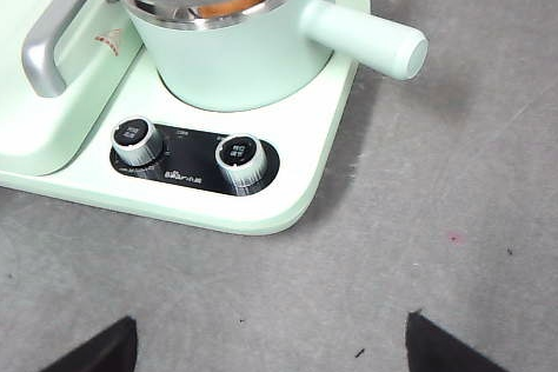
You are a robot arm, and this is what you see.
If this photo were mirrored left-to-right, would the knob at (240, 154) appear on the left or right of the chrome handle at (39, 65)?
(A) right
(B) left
B

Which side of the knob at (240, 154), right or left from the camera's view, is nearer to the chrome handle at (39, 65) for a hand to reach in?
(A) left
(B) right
A

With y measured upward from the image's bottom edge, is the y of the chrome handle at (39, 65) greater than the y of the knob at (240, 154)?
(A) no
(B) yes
B

